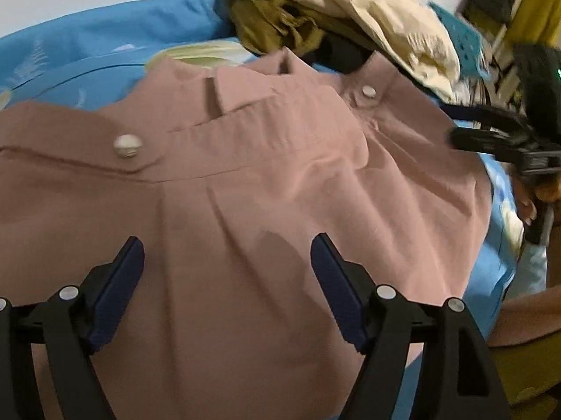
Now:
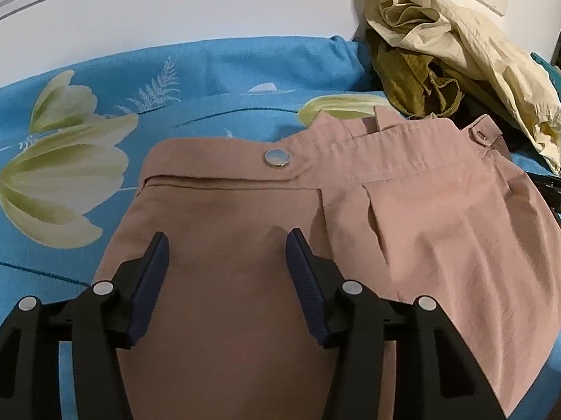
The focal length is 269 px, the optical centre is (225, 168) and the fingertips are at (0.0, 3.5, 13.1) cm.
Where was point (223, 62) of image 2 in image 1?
[86, 31]
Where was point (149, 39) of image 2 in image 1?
[21, 22]
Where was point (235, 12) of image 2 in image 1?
out of view
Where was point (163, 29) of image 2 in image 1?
[32, 11]
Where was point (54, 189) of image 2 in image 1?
out of view
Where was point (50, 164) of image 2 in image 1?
out of view
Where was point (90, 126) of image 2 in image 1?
out of view
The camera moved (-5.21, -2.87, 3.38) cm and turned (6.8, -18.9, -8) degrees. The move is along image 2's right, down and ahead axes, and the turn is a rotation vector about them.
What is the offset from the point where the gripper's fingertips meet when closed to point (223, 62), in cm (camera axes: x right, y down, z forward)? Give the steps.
Match in image 1: (86, 31)
Lens distortion: too large to triangulate
Depth ≈ 30.0 cm
Right of the camera ≈ -0.2 cm
Down from the camera ≈ -12.5 cm
Offset = (right, down, depth) - fingertips = (-0.2, -12.5, 30.0) - (0.0, 3.5, 13.1) = (-0.2, -16.0, 16.9) cm
Between the fingers? no
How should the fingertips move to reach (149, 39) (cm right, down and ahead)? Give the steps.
Match in image 1: (21, 22)
Lens distortion: too large to triangulate
Depth ≈ 27.9 cm
Right of the camera ≈ -8.9 cm
Down from the camera ≈ -15.0 cm
Offset = (right, down, depth) - fingertips = (-8.9, -15.0, 27.9) - (0.0, 3.5, 13.1) = (-8.9, -18.5, 14.8) cm
Between the fingers? no
